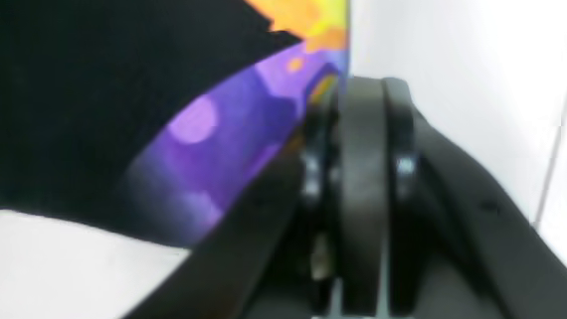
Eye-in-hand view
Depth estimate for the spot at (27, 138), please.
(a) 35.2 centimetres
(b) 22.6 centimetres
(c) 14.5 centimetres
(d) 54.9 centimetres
b
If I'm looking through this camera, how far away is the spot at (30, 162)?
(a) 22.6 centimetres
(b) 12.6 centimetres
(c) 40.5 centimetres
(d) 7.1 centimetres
a
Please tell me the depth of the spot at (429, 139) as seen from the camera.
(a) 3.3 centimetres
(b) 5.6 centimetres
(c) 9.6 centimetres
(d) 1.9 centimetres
c
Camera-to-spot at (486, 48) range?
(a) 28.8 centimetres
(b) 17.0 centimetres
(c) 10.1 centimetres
b
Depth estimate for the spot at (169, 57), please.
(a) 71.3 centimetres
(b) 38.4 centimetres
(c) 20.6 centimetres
c
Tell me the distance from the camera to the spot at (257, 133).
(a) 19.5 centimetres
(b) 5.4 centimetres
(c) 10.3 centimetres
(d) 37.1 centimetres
a
